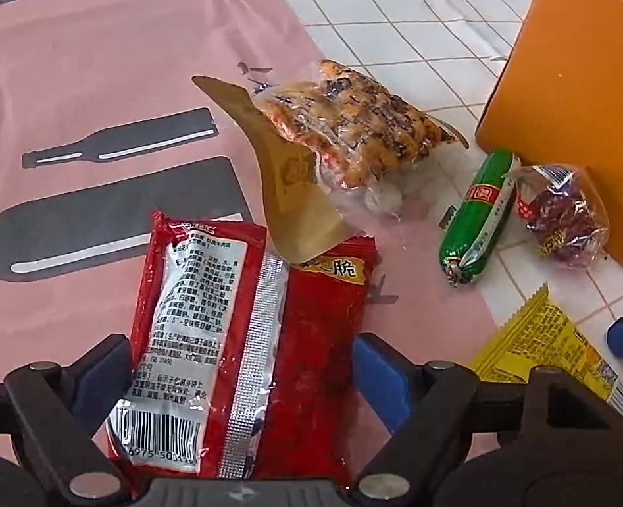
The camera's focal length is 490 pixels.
Prompt: Depth to the spot at (527, 205), please.
Response: around 20.5 cm

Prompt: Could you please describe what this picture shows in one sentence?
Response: A gripper with blue pads reaches around a red packet on a pink cloth printed with bottle shapes, with several other small packaged items and an orange box nearby.

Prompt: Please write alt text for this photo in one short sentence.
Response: Packaged snacks lie on a pink cloth and a white grid-patterned surface in front of a gripper.

Prompt: Of the tablecloth at (43, 103) and the red snack packet at (240, 346), which lies nearer to the camera?
Response: the red snack packet

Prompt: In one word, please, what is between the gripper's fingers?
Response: Packet

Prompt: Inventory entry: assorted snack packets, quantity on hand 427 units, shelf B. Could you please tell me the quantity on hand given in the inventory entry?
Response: 427 units

